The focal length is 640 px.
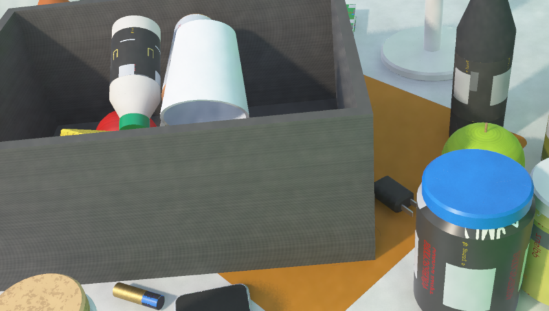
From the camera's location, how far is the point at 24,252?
60.1cm

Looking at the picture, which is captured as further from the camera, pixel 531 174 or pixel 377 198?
pixel 377 198

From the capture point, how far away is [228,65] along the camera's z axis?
56.8 centimetres

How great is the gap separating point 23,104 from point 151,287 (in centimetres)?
29.9

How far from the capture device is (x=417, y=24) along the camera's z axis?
99.0 cm

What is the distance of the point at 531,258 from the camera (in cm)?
53.4

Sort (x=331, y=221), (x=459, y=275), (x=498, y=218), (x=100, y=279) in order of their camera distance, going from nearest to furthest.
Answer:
(x=498, y=218), (x=459, y=275), (x=331, y=221), (x=100, y=279)

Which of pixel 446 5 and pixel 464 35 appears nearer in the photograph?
pixel 464 35

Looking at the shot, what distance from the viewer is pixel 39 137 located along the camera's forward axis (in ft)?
2.619

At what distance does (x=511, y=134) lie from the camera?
0.635m

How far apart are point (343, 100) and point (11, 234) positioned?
360 millimetres

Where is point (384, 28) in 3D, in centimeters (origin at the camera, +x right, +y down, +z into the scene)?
(17.1, -19.9, 99.3)

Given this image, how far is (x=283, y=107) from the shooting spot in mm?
839

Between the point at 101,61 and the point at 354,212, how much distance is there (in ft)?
1.336

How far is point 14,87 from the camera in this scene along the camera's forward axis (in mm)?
743

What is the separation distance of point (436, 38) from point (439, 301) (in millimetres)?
462

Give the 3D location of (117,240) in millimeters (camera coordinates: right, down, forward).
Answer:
(-146, 79, 593)

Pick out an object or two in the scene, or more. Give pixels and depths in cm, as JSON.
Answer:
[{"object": "bottle", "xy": [135, 70], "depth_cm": 63.4}, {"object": "battery", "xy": [138, 296], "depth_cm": 59.2}, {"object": "jar", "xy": [472, 232], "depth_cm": 46.8}, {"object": "plug", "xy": [394, 195], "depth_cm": 65.6}]
